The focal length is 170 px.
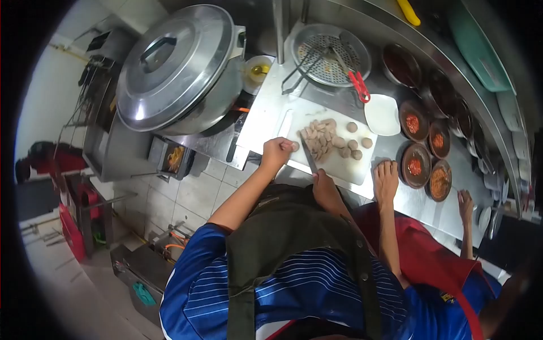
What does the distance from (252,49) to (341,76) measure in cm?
53.1

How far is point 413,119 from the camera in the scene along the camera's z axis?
1.627 feet

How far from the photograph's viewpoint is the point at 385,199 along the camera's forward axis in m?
0.484

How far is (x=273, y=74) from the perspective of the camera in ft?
1.727

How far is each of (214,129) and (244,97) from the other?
218 mm

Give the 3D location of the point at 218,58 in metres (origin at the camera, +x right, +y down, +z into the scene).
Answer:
(-0.171, -0.306, 0.375)

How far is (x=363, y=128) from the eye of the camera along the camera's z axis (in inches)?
20.30

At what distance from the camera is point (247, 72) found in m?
0.736

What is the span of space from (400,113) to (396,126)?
0.052 meters

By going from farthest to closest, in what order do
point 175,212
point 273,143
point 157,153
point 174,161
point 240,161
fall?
point 175,212 > point 174,161 > point 157,153 > point 240,161 > point 273,143

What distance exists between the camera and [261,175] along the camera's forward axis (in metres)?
0.427

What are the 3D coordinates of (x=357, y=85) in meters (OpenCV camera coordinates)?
(0.218, -0.248, 0.418)

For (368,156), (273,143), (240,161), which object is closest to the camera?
(273,143)

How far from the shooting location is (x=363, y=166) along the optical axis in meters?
0.513

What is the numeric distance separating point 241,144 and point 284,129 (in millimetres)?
146

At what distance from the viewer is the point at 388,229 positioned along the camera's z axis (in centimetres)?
42.6

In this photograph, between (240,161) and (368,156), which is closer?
(368,156)

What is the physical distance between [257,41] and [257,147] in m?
0.613

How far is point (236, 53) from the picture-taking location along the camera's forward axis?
0.391 meters

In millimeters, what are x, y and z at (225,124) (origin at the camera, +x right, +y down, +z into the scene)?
(-272, -230, 798)

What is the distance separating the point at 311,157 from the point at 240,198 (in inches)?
9.53
